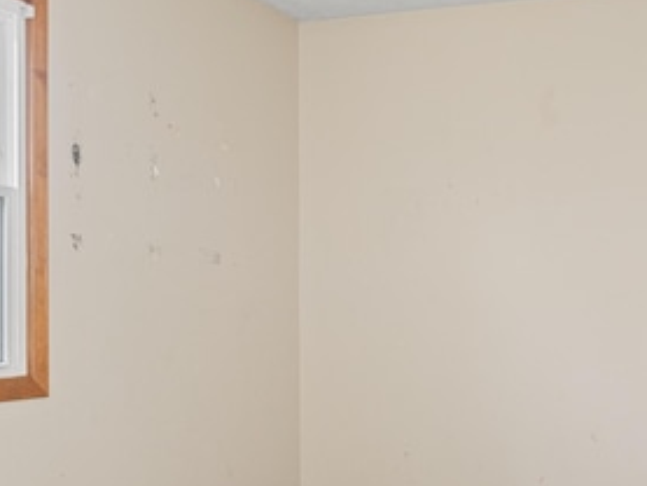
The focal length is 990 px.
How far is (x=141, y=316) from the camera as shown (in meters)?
3.51

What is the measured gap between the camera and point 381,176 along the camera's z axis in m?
4.37

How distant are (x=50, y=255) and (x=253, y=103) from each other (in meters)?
1.34

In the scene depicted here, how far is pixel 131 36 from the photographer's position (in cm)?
354

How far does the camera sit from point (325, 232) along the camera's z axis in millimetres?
4469

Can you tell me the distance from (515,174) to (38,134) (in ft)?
6.19

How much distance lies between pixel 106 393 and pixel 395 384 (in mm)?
1382

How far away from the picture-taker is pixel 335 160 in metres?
4.47

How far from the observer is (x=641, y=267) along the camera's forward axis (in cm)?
382

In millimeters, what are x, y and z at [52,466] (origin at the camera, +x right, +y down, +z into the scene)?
(-815, 683, 3110)

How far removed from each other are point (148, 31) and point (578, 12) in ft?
5.52

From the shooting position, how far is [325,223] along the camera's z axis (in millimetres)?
4469

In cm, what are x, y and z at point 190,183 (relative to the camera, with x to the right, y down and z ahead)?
(-48, -21, 379)

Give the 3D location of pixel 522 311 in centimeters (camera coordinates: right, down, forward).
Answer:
(82, 28, 404)

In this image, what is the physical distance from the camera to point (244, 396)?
4.05 metres

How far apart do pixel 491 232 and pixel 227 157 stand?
1.11 m

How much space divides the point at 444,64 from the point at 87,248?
177 cm

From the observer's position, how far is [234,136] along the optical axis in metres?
4.08
